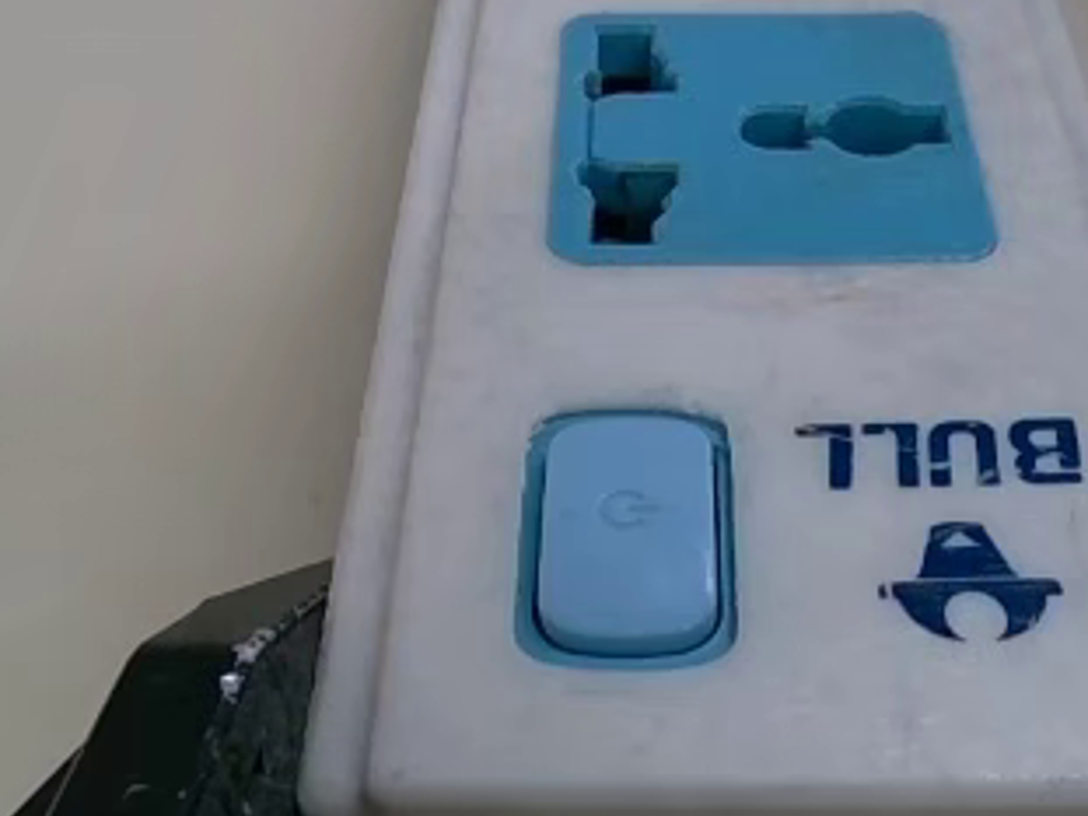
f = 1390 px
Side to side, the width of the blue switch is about 1.1 centimeters.
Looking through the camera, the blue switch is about 8.4 centimeters away.
